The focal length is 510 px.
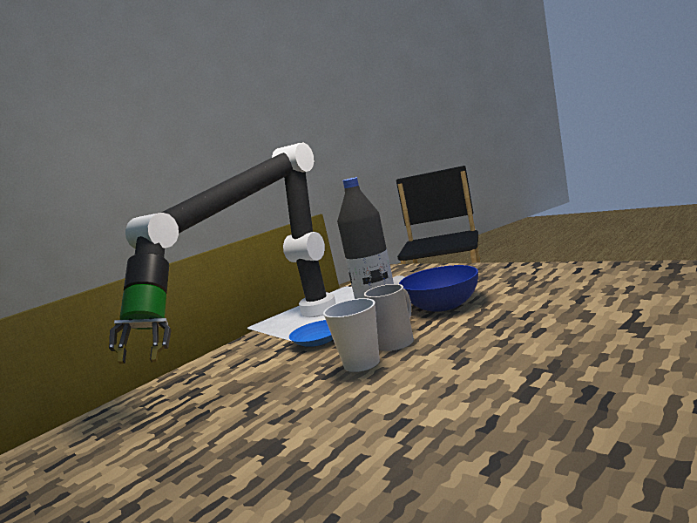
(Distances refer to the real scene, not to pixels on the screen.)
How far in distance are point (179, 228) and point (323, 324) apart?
0.360 m

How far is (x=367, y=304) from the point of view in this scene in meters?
0.916

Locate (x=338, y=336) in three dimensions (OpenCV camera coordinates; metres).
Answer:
(-0.017, 0.127, 0.867)

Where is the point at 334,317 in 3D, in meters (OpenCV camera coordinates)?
(-0.024, 0.093, 0.853)

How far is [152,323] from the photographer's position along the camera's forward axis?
903 millimetres

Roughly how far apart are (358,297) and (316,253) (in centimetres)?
21.3

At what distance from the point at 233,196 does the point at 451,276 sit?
519 millimetres

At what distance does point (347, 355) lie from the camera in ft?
2.867

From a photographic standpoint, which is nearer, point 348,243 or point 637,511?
point 637,511

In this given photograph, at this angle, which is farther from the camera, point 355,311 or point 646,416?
point 355,311

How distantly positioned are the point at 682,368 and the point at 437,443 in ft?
1.116

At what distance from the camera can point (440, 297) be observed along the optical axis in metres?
1.032

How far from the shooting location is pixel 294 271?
167.4 cm

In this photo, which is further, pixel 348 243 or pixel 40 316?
pixel 40 316

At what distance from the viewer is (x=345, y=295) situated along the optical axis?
1.366 meters

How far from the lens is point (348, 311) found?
93.2 cm

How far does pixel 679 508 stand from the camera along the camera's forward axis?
452 millimetres
